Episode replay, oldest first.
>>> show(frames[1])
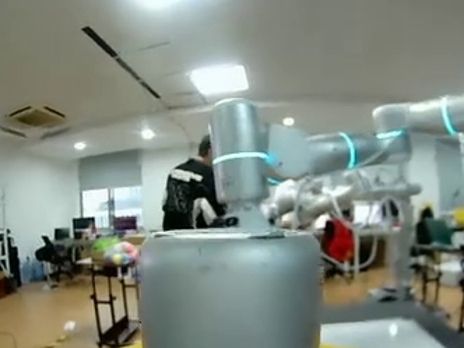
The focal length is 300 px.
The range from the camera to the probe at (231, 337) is 0.06 meters.
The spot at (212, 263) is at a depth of 0.06 meters.
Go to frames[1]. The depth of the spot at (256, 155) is 0.52 meters.
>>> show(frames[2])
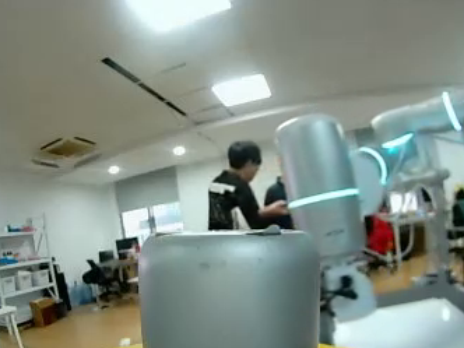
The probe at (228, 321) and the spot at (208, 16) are 2.44 meters apart.
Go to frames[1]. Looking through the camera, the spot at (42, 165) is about 4.71 meters away.
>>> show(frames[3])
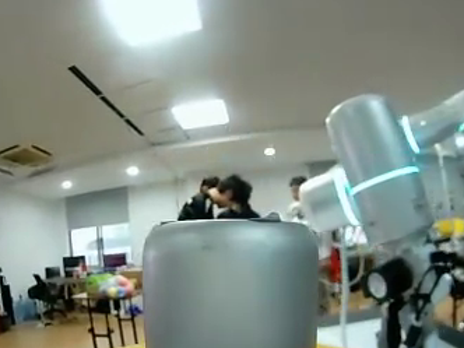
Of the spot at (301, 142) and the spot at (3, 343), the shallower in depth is the spot at (3, 343).
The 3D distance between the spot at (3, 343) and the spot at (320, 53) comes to 4.92 meters.
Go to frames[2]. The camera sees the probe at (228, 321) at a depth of 0.06 meters.
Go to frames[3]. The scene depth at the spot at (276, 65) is 2.75 meters.
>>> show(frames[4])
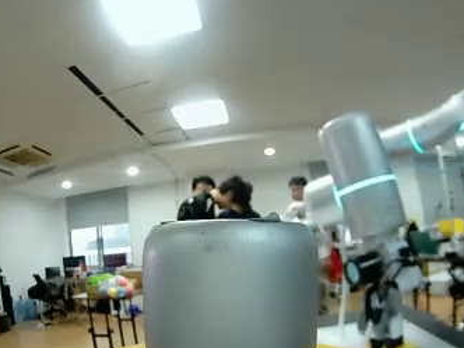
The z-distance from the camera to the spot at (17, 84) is 2.12 meters.
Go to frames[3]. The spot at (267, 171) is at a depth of 5.17 meters.
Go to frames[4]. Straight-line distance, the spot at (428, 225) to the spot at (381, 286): 5.04 meters.
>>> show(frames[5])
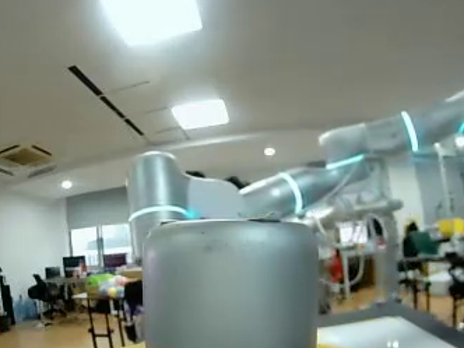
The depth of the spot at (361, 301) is 3.58 meters.
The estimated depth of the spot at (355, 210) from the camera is 1.84 meters.
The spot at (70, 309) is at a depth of 4.26 meters.
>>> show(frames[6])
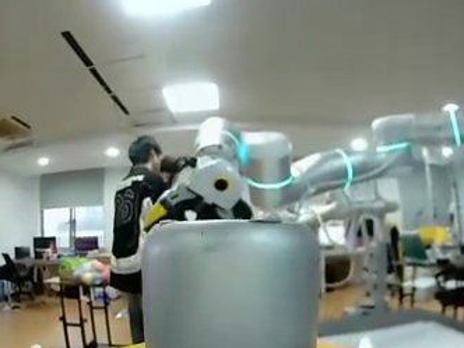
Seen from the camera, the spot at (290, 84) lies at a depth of 3.20 meters.
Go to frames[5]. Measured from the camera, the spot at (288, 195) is 0.73 meters away.
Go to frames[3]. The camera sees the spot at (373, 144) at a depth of 0.33 meters.
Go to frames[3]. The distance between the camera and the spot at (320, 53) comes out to 2.58 meters.
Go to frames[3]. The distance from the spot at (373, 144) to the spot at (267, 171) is 4.86 meters.
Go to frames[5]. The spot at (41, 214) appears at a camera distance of 4.76 meters.
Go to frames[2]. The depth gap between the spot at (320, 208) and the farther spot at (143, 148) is 4.22 meters.
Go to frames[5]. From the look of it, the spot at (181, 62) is 2.52 meters from the camera.
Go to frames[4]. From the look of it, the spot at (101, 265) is 4.81 meters from the camera.
